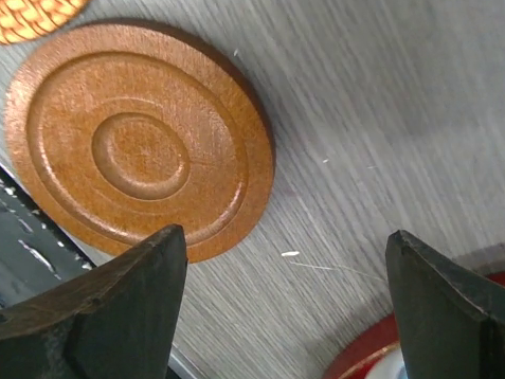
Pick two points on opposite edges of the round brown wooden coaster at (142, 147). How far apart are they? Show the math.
True size: about 10.8 cm
Edges: (5, 127), (273, 152)
Apparent size = sqrt((273 - 5)^2 + (152 - 127)^2) = 269 px
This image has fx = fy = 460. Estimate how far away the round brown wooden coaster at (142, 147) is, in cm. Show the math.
Distance = focal length * true size / apparent size = 460 * 10.8 / 269 = 18.5 cm
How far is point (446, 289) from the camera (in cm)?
9.2
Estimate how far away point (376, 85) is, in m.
0.172
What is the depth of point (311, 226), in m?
0.211
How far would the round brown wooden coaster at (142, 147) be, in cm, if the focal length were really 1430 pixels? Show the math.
Distance = focal length * true size / apparent size = 1430 * 10.8 / 269 = 57.4 cm
